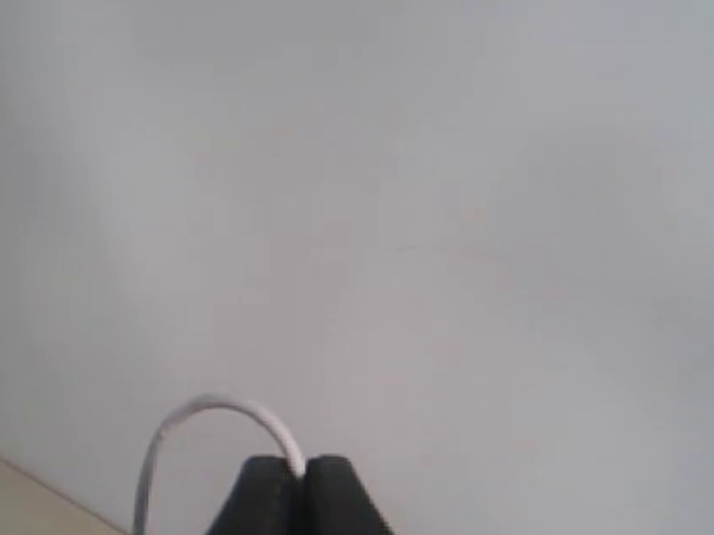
By my estimate, the surface at column 616, row 191 is 50 centimetres from the camera.
The camera is separated from the surface at column 188, row 69 by 66 centimetres.
The picture puts the surface at column 368, row 157 at a depth of 59 centimetres.
Measured from the camera, the closer of the surface at column 397, row 462 and the surface at column 556, row 288 is the surface at column 556, row 288.
From the lens, the surface at column 58, row 237 is about 81 centimetres away.
